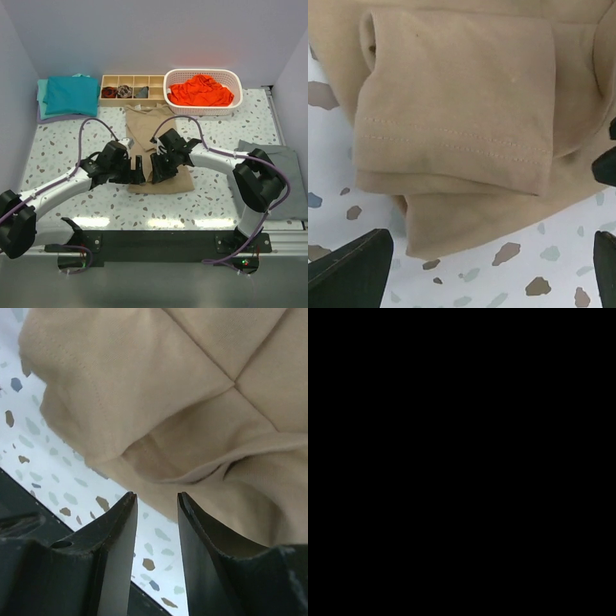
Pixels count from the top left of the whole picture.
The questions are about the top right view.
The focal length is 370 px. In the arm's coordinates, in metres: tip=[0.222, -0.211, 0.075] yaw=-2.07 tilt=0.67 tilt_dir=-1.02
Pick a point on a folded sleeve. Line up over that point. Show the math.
Folded sleeve: pixel (453, 97)
Going straight down, the gripper lands at: (463, 203)
Error right in the image: about -0.004 m
Error up in the image: about 0.053 m
Image right, in the arm's axes = (cos(yaw), sin(yaw)) = (cos(-2.07), sin(-2.07)) = (-0.479, -0.878)
Image up, in the arm's axes = (-sin(yaw), cos(yaw)) = (0.878, -0.479)
Move = error right * image right + error up * image up = -0.004 * (-0.479, -0.878) + 0.053 * (0.878, -0.479) = (0.048, -0.022) m
New position = tip + move = (0.222, -0.211) + (0.048, -0.022) = (0.270, -0.233) m
Distance to move = sqrt(0.048^2 + (-0.022)^2) = 0.053 m
Already lined up (within 0.02 m)? 0.053 >= 0.02, so no
